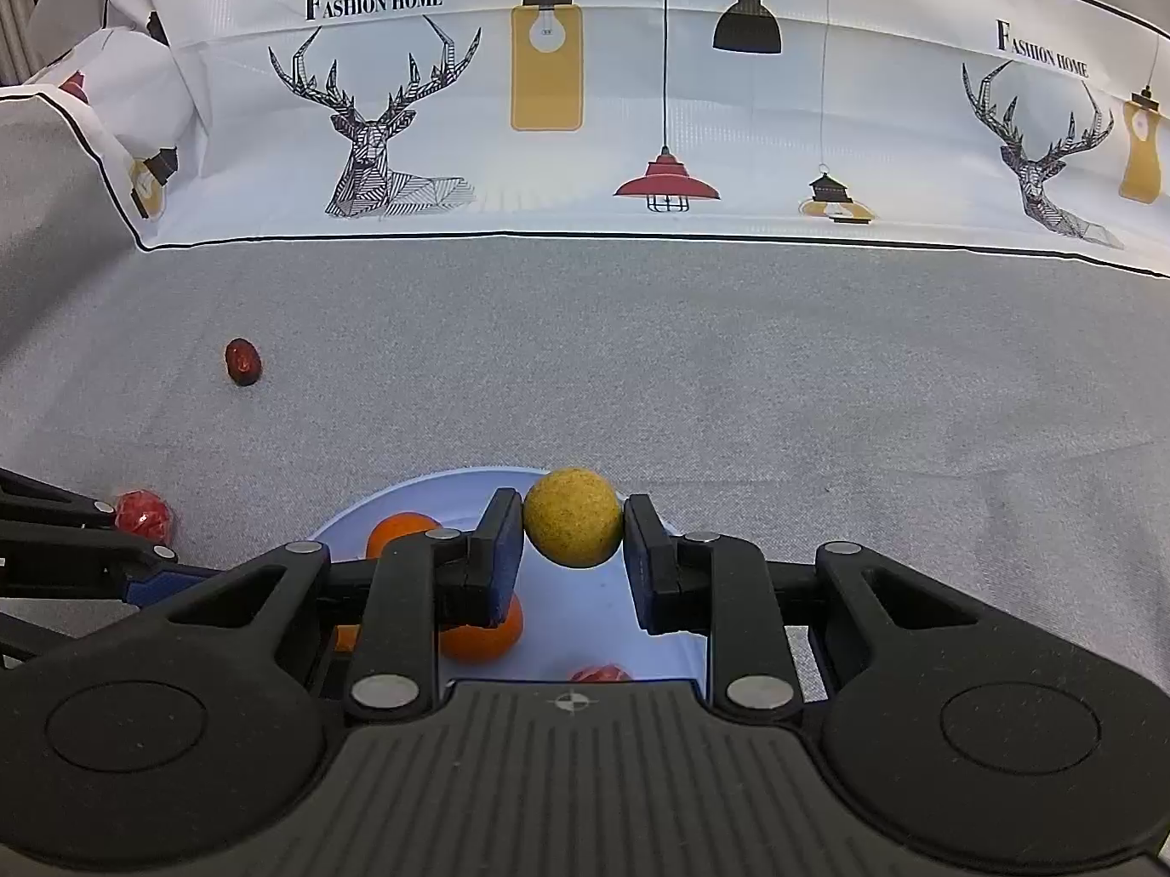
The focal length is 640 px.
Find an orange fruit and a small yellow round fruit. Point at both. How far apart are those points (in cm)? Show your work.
Orange fruit: at (469, 645), depth ≈ 22.1 cm
Small yellow round fruit: at (573, 515), depth ≈ 12.9 cm
Offset across the image ≈ 8.6 cm
Depth offset = 22.1 - 12.9 = 9.2 cm
Straight-line distance = √(offset across the image² + depth offset²) = √(8.6² + 9.2²) = 12.6 cm
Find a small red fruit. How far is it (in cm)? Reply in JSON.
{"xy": [242, 357], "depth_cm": 34.3}
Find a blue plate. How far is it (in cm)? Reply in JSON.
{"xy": [578, 614], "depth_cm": 24.7}
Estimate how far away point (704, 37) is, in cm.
46.7
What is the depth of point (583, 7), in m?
0.467
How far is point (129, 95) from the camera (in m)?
0.418
